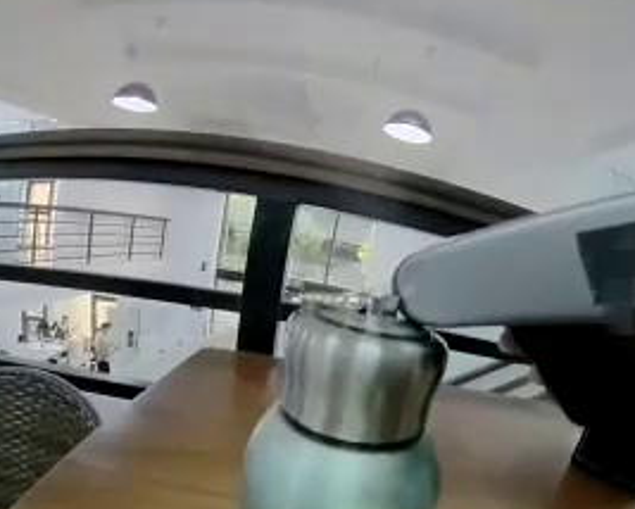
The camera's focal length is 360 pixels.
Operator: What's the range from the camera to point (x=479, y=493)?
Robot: 200 millimeters
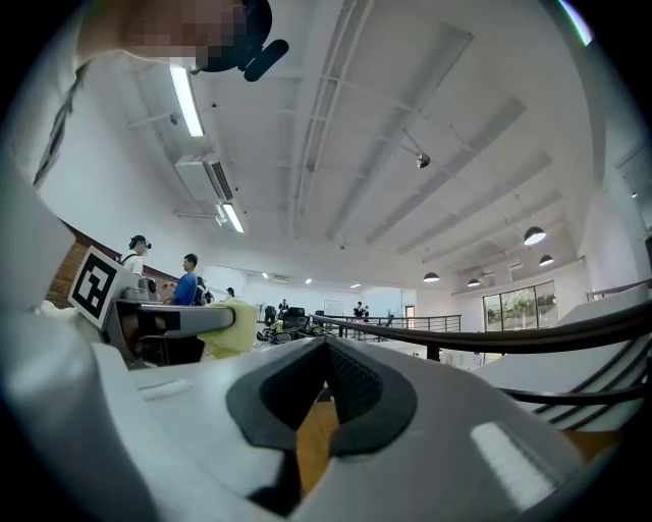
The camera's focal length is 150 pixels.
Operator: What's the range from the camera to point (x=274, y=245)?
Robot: 4867 millimeters
